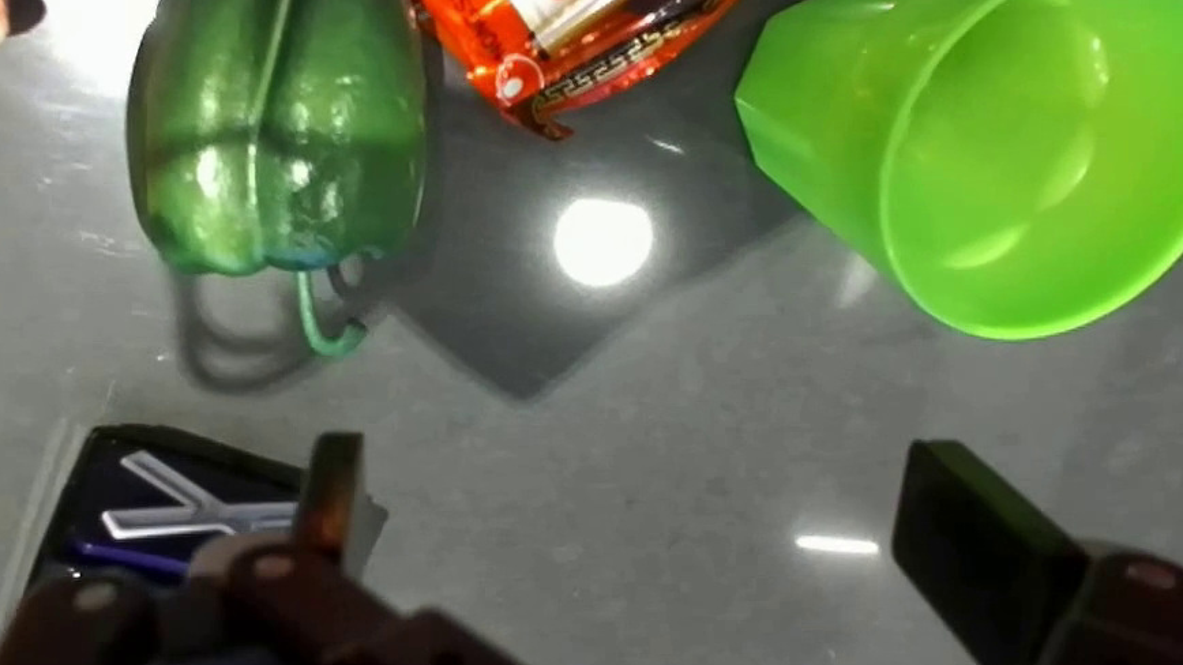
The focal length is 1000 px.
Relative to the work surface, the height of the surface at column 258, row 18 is 0.066 m.
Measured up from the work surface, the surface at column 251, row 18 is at 0.067 m.
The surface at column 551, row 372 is 0.000 m above the work surface.
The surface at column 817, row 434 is 0.000 m above the work surface.
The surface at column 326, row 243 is 0.081 m above the work surface.
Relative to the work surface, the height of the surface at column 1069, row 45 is 0.083 m.
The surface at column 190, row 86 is 0.074 m above the work surface.
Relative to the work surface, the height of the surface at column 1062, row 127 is 0.077 m.
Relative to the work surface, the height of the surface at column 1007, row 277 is 0.090 m.
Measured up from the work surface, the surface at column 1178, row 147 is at 0.104 m.
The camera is 0.319 m above the work surface.
